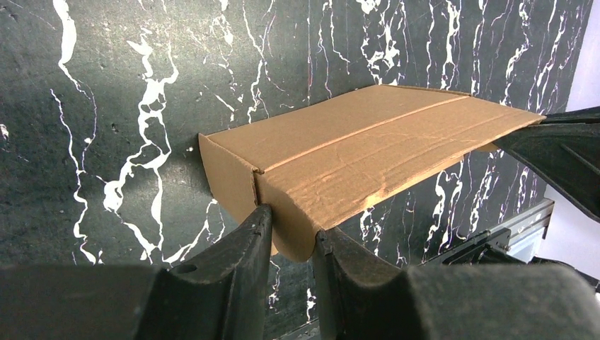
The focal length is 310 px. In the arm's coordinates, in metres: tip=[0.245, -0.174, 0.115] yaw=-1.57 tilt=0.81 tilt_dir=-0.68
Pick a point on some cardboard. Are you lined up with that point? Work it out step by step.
Cardboard: pixel (321, 159)
Spot straight below the gripper: (216, 165)
Gap right in the picture ≈ 0.018 m
Gap up in the picture ≈ 0.023 m
Picture right, in the arm's axes = (cos(yaw), sin(yaw)) = (cos(-1.57), sin(-1.57)) = (0.001, -1.000)
Picture up, in the arm's axes = (-sin(yaw), cos(yaw)) = (1.000, 0.001)
Move = gap right * picture right + gap up * picture up = 0.018 * (0.001, -1.000) + 0.023 * (1.000, 0.001) = (0.023, -0.018) m
Target = tip + move = (0.245, -0.174) + (0.023, -0.018) = (0.268, -0.192) m
Distance to move = sqrt(0.023^2 + (-0.018)^2) = 0.029 m
Lined up (within 0.02 m)? 0.029 >= 0.02, so no
